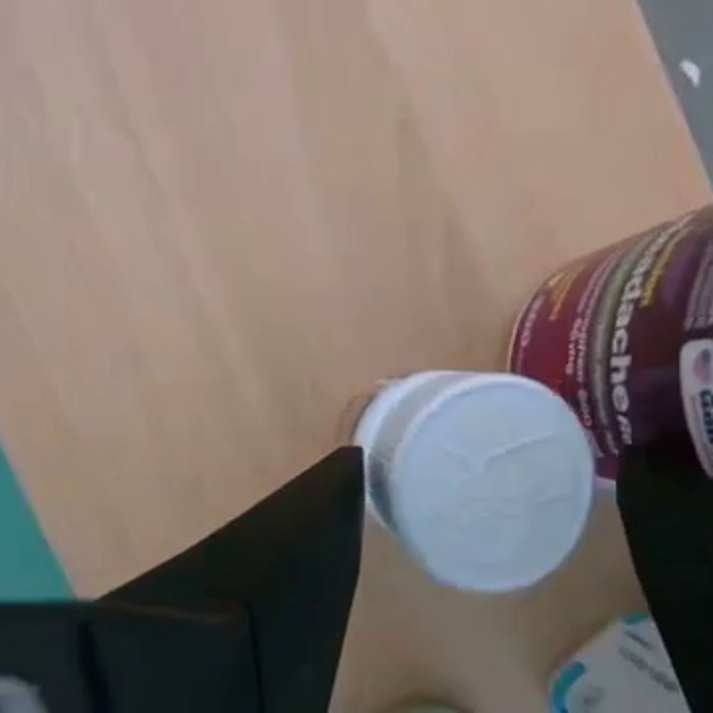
### Please say distance from gripper finger tip until the white cap at (472, 438). (Unit: centimeters) Round it. Tell me briefly.
About 2 centimetres from the white cap at (472, 438).

